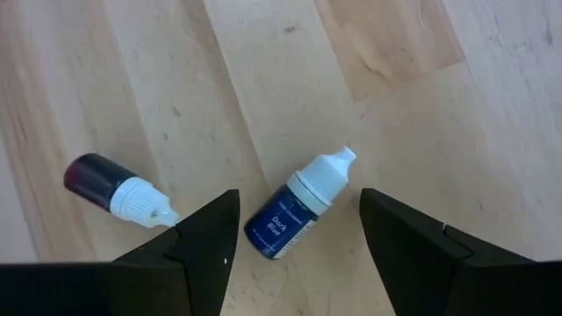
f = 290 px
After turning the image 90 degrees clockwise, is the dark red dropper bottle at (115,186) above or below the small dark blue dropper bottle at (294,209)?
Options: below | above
above
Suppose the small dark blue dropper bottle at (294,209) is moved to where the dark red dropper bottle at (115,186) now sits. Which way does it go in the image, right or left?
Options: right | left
left
